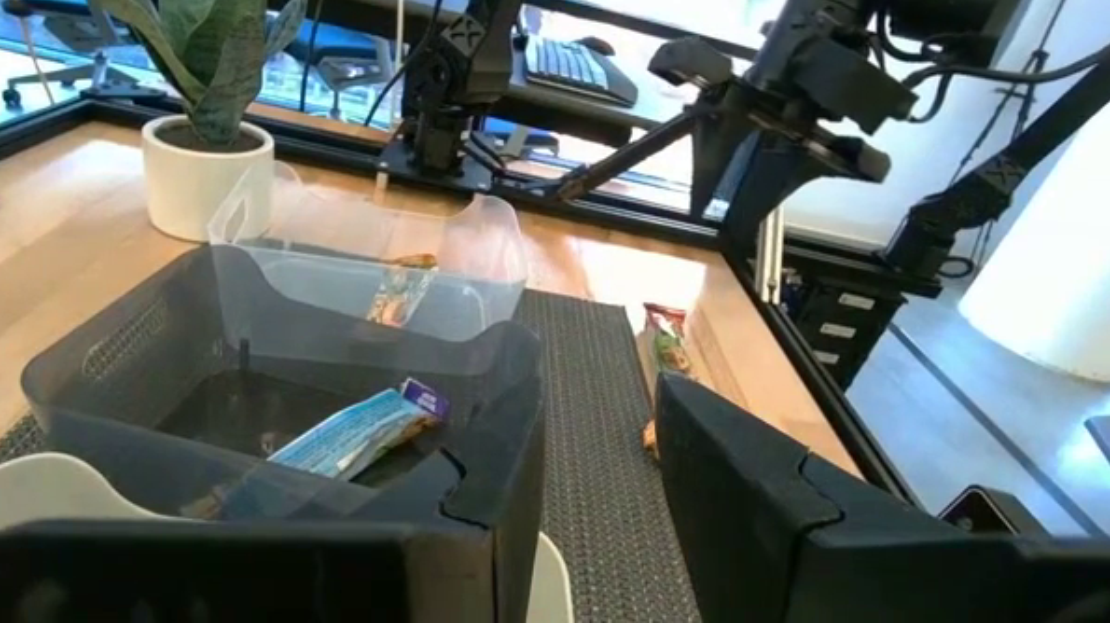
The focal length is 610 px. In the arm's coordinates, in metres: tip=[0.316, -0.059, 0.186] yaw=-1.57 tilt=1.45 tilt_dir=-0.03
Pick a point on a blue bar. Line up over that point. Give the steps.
Blue bar: pixel (353, 431)
Where the gripper would land: below the picture
Error right in the picture ≈ -0.060 m
Error up in the picture ≈ 0.157 m
Picture right, in the arm's axes = (cos(yaw), sin(yaw)) = (cos(-1.57), sin(-1.57)) = (0.001, -1.000)
Picture up, in the arm's axes = (-sin(yaw), cos(yaw)) = (1.000, 0.001)
Move = error right × picture right + error up × picture up = -0.060 × (0.001, -1.000) + 0.157 × (1.000, 0.001) = (0.157, 0.060) m
New position = tip + move = (0.316, -0.059) + (0.157, 0.060) = (0.473, 0.001) m
Distance to move = √(0.157² + 0.060²) = 0.168 m
Lined up before the move (within 0.02 m)? 0.168 ≥ 0.02, so no
